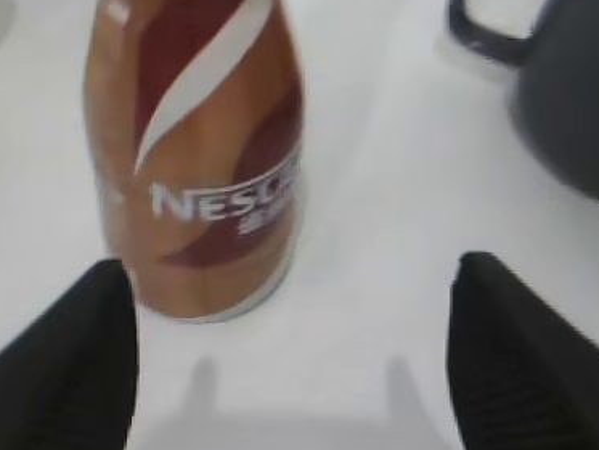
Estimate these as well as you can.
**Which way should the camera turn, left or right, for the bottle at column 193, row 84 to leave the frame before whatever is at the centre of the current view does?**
right

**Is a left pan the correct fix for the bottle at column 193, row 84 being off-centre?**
yes

